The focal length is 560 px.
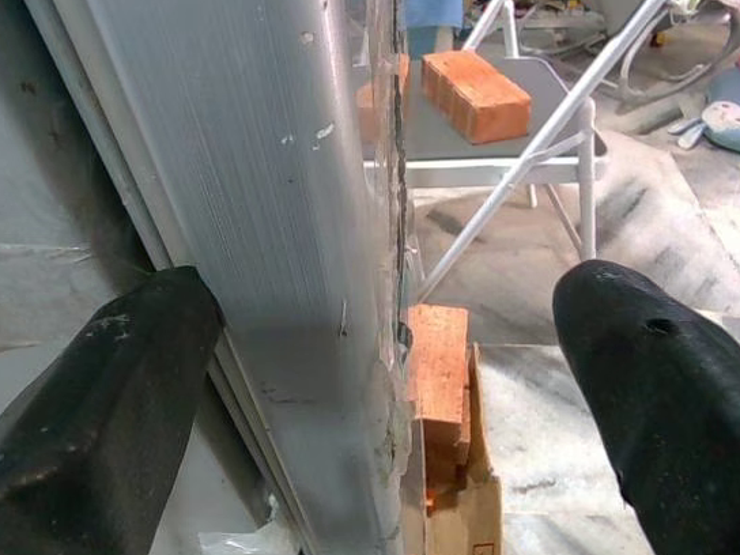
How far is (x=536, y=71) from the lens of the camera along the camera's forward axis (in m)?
0.987

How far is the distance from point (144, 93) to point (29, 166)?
0.023 m

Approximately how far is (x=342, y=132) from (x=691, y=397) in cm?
5.6

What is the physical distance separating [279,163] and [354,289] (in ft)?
0.092

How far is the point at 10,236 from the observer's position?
8.4 centimetres

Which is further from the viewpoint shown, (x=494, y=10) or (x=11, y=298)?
(x=494, y=10)

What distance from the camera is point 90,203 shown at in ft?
0.283

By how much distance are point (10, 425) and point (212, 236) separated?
0.037 metres

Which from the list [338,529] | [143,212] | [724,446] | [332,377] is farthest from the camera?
[338,529]

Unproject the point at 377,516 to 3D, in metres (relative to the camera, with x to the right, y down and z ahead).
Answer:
(0.002, 0.065, 0.151)

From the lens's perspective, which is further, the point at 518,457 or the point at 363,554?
the point at 518,457

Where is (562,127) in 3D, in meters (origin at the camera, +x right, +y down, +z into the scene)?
(0.269, -0.211, 0.780)

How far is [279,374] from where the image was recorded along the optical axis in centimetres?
11.0

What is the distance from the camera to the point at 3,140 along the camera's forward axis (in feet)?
0.247

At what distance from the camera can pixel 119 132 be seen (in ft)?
0.242

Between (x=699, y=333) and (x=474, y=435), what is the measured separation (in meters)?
0.848

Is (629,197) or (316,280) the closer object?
(316,280)

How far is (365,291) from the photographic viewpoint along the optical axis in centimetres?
9.9

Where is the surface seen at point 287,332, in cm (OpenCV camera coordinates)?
(-1.5, 1.0, 10.0)

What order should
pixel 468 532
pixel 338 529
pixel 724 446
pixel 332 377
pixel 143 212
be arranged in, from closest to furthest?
pixel 724 446 < pixel 143 212 < pixel 332 377 < pixel 338 529 < pixel 468 532

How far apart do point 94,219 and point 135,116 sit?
0.076ft

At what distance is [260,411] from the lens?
120mm

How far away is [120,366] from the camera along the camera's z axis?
66 millimetres
